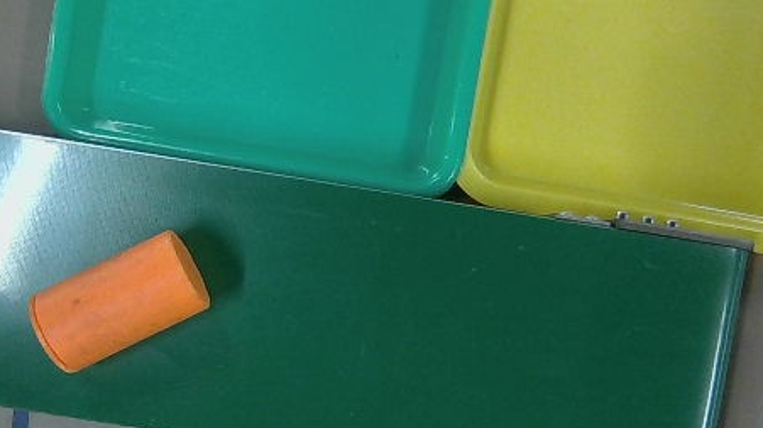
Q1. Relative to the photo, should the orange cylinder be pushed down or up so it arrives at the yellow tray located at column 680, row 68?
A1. up

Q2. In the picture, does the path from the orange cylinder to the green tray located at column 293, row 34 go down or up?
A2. up

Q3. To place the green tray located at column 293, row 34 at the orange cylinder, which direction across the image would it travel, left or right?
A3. left

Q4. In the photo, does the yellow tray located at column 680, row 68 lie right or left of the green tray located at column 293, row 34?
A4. right

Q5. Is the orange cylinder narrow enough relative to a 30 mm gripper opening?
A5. no

